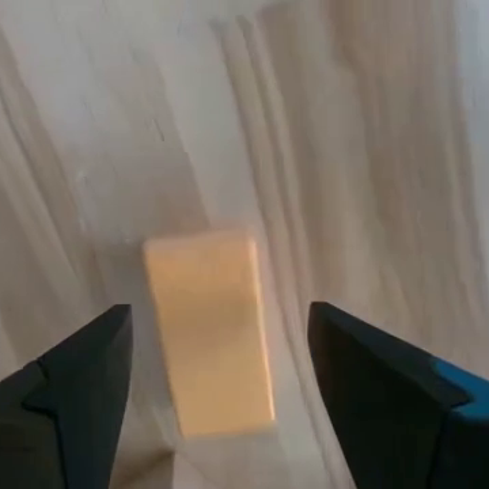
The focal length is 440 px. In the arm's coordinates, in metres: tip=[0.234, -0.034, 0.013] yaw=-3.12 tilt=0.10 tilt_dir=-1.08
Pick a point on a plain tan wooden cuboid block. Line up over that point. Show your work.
Plain tan wooden cuboid block: at (208, 333)
Going straight down, the gripper lands at: (223, 299)
Error right in the image ≈ -0.003 m
Error up in the image ≈ -0.010 m
Image right, in the arm's axes = (cos(yaw), sin(yaw)) = (cos(-3.12), sin(-3.12)) = (-1.000, -0.022)
Image up, in the arm's axes = (-sin(yaw), cos(yaw)) = (0.022, -1.000)
Move = error right × image right + error up × image up = -0.003 × (-1.000, -0.022) + (-0.010) × (0.022, -1.000) = (0.003, 0.010) m
New position = tip + move = (0.234, -0.034) + (0.003, 0.010) = (0.237, -0.024) m
Length of the move = √(0.003² + 0.010²) = 0.010 m
Lined up already (within 0.02 m)? 0.010 < 0.02, so yes
